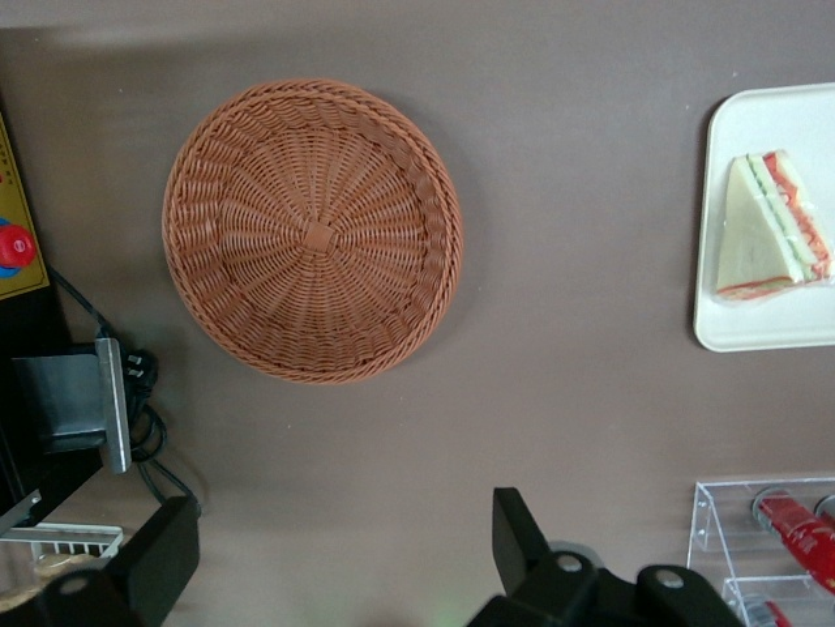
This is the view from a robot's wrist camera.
Query: Which side of the image would the sandwich move toward on its way to the red button, the left or the right?
Result: Left.
Query: Is the basket at (x=311, y=216) too big across to fit between gripper fingers set to 46 cm? (yes/no)
Result: No.
Query: The basket at (x=311, y=216) is where the sandwich has to end up. Which way does it move, left or right?
Result: Left.
